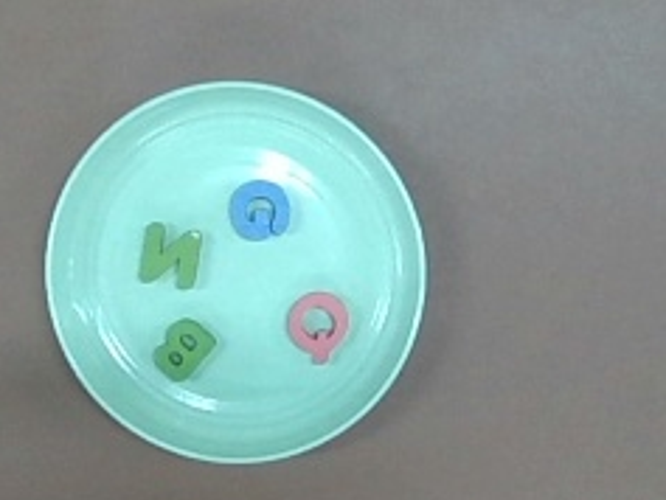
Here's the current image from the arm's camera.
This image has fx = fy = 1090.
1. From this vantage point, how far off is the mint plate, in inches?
The mint plate sits about 22.8 in away.
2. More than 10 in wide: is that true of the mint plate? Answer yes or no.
no
